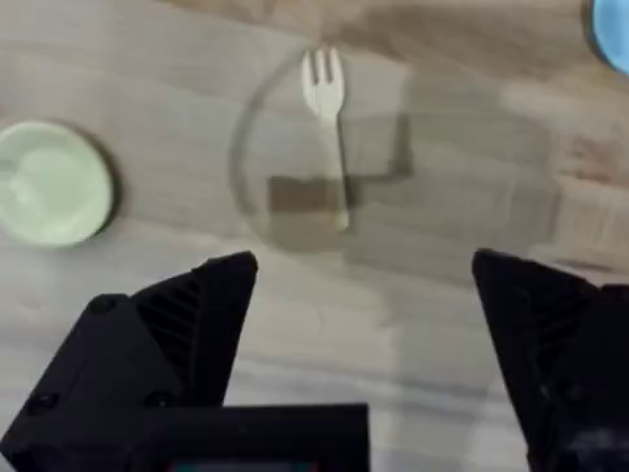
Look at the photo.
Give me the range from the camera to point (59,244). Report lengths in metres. ~0.332 metres.
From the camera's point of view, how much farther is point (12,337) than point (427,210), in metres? ~0.051 metres.
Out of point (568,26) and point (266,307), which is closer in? Point (568,26).
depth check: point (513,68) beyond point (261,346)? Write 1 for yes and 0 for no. 0
